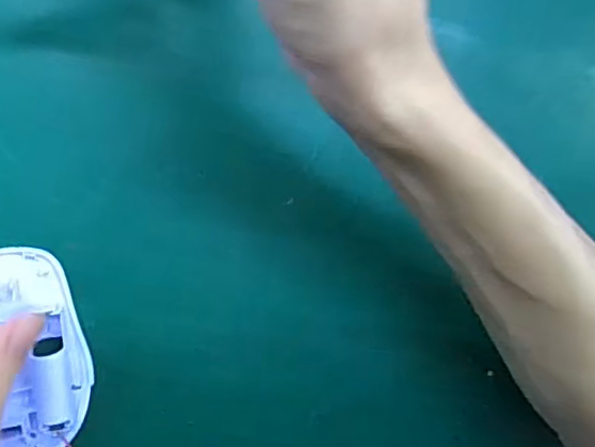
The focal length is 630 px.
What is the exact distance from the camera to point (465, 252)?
0.245 m

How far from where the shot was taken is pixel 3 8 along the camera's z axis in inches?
10.32

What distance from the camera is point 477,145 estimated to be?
0.691 feet

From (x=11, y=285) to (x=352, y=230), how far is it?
6.69 inches

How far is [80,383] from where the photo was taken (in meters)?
0.292

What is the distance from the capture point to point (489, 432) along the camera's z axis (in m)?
0.360

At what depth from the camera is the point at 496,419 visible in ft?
1.176

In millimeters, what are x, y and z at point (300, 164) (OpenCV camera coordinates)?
(0, -30, 313)

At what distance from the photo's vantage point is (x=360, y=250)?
0.333 metres

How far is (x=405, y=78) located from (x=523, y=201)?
6.7cm

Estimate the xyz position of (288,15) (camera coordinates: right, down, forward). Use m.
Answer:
(-0.003, -0.055, 0.164)

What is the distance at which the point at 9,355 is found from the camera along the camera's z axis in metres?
0.223

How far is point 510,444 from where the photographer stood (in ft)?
1.165

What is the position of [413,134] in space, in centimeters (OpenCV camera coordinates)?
(3.4, -2.8, 19.8)
